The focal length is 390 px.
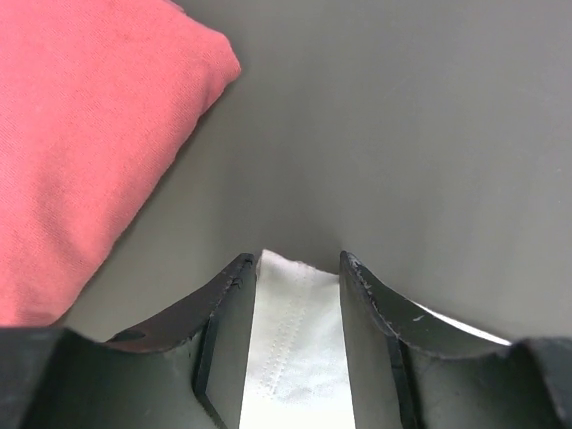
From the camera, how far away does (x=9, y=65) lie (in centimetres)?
12.5

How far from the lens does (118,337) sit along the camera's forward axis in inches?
2.85

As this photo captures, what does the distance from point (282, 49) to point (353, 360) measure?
0.388ft

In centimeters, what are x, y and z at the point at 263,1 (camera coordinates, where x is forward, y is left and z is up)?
(15.6, 0.9, 8.6)

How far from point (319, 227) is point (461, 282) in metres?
0.058

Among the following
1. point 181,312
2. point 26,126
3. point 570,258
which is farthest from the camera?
point 570,258

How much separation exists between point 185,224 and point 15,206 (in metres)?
0.056

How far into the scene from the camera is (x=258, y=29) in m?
0.156

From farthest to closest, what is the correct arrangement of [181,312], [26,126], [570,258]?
[570,258] → [26,126] → [181,312]

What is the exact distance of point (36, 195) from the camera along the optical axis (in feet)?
0.411

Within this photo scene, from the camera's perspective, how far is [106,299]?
0.158 m

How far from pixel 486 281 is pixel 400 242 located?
36 millimetres

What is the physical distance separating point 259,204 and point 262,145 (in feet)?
0.077

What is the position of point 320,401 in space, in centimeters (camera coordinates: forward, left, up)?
(15.0, -1.3, -7.2)

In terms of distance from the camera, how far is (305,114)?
0.505ft

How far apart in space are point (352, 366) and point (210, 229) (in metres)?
0.075

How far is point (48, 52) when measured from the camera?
125mm

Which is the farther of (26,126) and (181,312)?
(26,126)

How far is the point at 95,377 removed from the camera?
4.2cm

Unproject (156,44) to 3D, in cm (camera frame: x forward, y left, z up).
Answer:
(12.6, 4.2, 5.5)

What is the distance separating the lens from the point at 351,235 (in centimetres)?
15.1

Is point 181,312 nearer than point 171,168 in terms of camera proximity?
Yes

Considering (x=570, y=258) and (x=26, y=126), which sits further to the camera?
(x=570, y=258)
